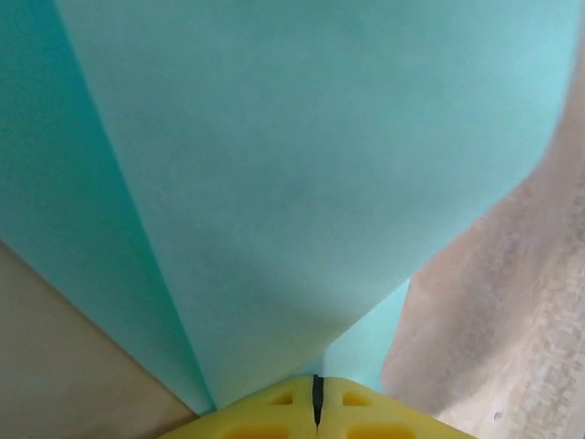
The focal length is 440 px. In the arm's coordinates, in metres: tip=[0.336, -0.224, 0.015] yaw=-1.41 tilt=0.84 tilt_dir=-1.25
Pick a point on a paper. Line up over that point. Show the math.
Paper: pixel (321, 134)
Spot straight below the gripper: (303, 392)
Gap right in the picture ≈ 0.004 m
Gap up in the picture ≈ 0.055 m
Picture right, in the arm's axes = (cos(yaw), sin(yaw)) = (cos(-1.41), sin(-1.41)) = (0.160, -0.987)
Picture up, in the arm's axes = (-sin(yaw), cos(yaw)) = (0.987, 0.160)
Move = gap right × picture right + gap up × picture up = 0.004 × (0.160, -0.987) + 0.055 × (0.987, 0.160) = (0.055, 0.005) m
New position = tip + move = (0.336, -0.224) + (0.055, 0.005) = (0.391, -0.219) m
Distance to move = √(0.055² + 0.005²) = 0.055 m
Lined up to begin with (within 0.02 m)? 0.055 ≥ 0.02, so no
